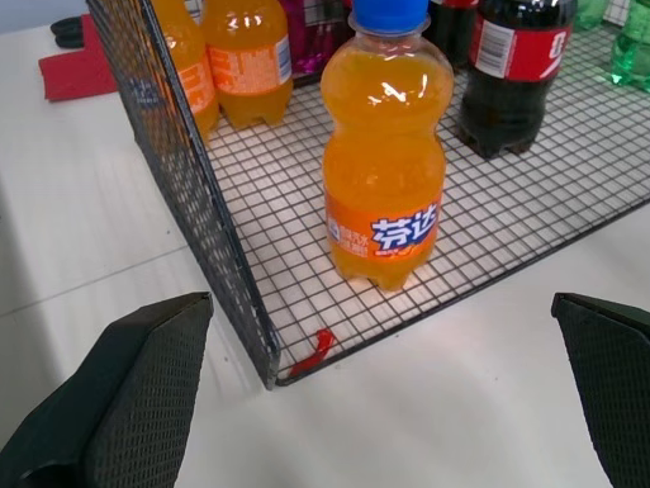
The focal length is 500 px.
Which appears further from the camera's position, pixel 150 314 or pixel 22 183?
pixel 22 183

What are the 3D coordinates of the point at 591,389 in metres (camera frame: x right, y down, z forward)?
(0.048, 0.027, 0.088)

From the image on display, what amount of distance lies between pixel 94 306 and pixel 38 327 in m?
0.032

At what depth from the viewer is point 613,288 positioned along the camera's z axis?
0.946ft

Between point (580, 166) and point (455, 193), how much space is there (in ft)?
0.335

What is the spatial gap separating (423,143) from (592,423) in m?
0.160

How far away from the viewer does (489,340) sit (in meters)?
0.268

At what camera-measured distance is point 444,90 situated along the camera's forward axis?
0.216 m

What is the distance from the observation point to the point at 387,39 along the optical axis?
0.644 feet

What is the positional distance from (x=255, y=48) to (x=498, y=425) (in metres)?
0.288

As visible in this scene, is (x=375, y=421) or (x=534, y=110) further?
(x=534, y=110)

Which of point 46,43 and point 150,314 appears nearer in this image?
point 150,314

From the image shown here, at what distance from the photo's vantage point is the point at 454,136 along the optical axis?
396 millimetres

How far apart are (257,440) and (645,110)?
1.336ft

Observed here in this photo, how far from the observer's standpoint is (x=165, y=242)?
1.076 feet

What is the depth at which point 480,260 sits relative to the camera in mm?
307

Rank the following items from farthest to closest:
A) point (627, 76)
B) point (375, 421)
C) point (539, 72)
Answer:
point (627, 76) → point (539, 72) → point (375, 421)

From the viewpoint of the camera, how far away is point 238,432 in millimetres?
238

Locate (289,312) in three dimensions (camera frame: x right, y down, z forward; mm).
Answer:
(-20, 40, 287)

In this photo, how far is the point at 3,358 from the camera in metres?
0.272

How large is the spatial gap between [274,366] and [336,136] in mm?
109

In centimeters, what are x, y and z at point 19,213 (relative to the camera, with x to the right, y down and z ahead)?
(-21.4, -2.1, 35.3)

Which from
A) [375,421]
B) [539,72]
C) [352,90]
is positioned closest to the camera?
[352,90]
